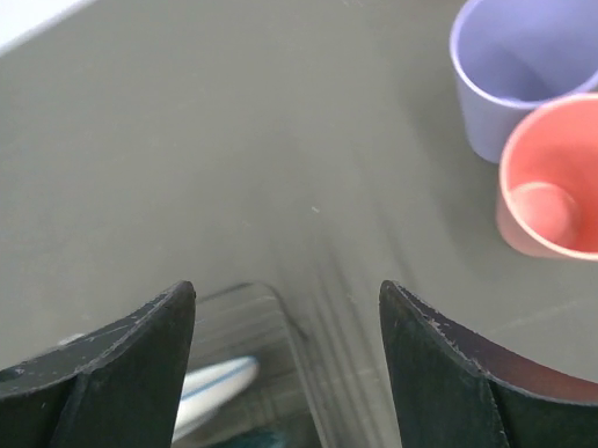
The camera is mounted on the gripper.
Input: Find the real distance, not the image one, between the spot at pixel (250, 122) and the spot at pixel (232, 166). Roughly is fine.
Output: 5 centimetres.
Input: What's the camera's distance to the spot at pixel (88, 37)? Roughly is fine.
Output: 55 centimetres.
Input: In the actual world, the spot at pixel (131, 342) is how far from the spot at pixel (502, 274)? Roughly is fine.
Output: 32 centimetres.
